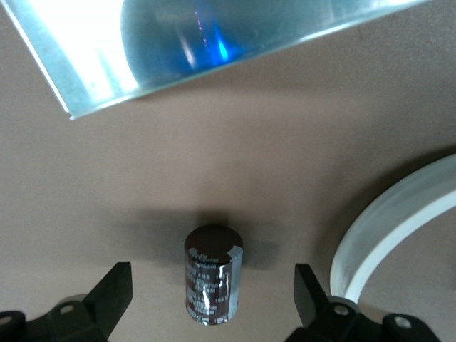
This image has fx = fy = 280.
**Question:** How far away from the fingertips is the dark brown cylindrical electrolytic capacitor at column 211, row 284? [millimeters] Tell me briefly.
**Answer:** Around 31 mm, I'd say.

